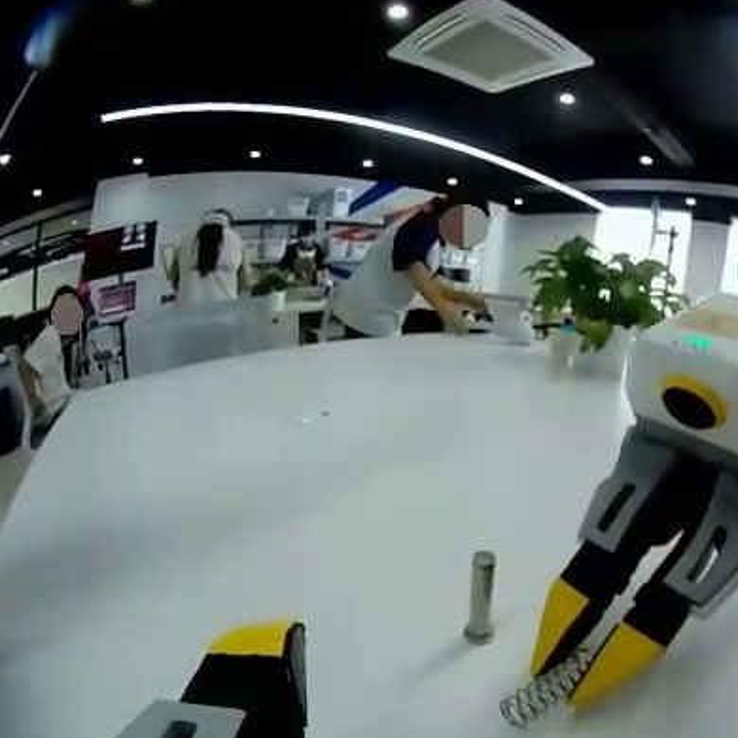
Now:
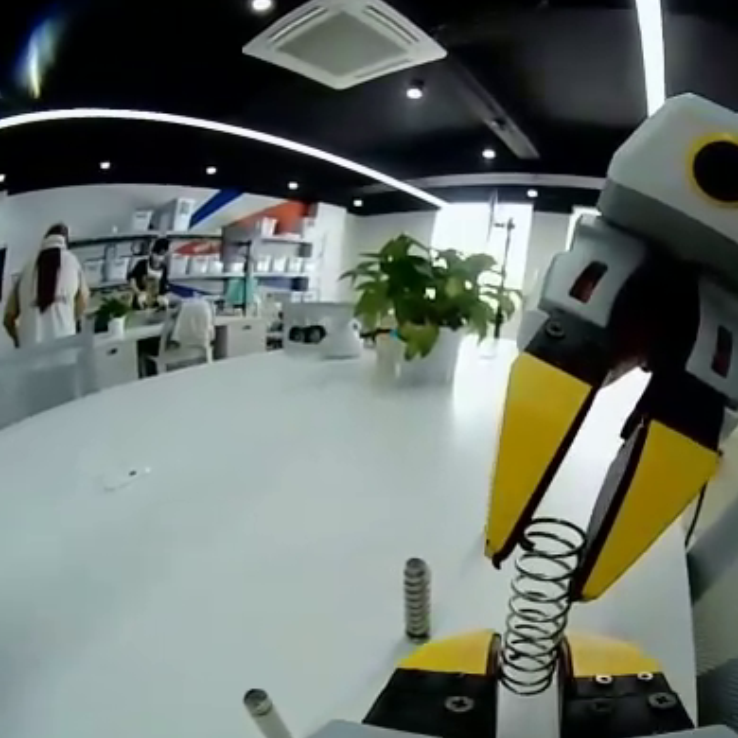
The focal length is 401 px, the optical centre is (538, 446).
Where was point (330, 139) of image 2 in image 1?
[486, 139]
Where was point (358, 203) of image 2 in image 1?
[519, 202]
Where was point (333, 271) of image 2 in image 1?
[496, 265]
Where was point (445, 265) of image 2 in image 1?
[620, 268]
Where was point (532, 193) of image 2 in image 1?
[691, 202]
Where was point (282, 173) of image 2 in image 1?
[441, 169]
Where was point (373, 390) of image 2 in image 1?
[547, 377]
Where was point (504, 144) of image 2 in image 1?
[660, 151]
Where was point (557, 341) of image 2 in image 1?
moved
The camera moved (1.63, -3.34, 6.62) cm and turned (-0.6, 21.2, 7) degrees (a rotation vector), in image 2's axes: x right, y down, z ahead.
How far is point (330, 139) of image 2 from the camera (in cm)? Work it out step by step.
Match in image 1: (486, 139)
Lens distortion: too large to triangulate
Depth by eye ≈ 327.4 cm
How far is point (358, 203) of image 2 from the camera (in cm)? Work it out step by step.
Match in image 1: (519, 202)
Lens distortion: too large to triangulate
Depth by eye ≈ 520.1 cm
